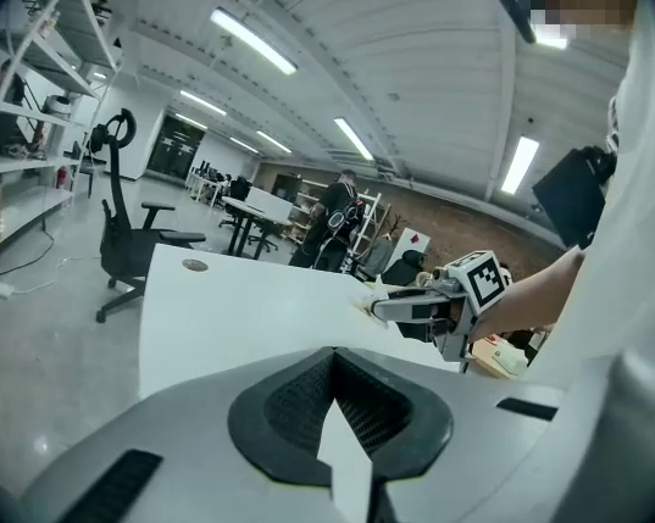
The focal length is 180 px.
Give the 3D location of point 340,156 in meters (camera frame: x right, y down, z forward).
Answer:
(0.339, -2.681, 4.326)

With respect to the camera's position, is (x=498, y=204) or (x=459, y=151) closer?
(x=459, y=151)

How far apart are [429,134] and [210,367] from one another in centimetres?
350.5

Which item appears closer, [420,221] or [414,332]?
[414,332]

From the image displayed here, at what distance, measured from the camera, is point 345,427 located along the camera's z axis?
6.67 inches

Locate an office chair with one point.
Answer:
(131,237)

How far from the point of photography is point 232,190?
11.448ft

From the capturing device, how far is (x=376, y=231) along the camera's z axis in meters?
4.225

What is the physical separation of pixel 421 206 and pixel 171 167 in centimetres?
742.3

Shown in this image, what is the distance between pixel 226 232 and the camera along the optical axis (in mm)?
3381

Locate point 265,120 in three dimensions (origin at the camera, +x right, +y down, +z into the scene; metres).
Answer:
(-1.678, -3.801, 4.103)

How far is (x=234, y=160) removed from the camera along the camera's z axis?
5.197 metres

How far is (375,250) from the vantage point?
3.706 metres

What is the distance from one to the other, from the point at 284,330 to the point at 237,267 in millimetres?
234

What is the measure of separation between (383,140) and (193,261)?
365.6 centimetres

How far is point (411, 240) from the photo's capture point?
3292mm

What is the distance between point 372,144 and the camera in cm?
340.4

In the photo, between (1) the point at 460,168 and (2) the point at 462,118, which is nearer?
(2) the point at 462,118
